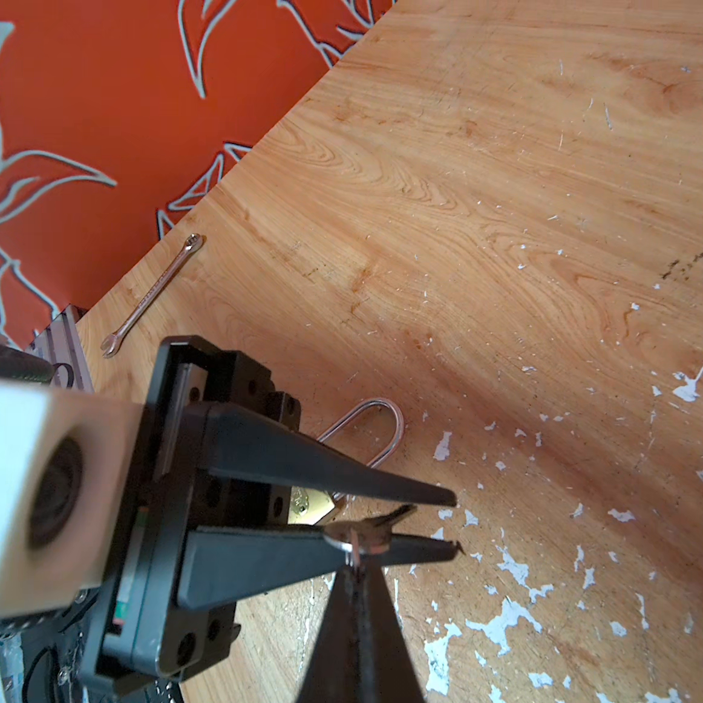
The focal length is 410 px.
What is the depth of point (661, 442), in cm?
22.2
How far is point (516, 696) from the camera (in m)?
0.199
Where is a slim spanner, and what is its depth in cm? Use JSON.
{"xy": [153, 292], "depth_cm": 49.8}
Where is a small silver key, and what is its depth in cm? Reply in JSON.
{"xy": [370, 531], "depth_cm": 12.0}
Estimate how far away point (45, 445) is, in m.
0.070
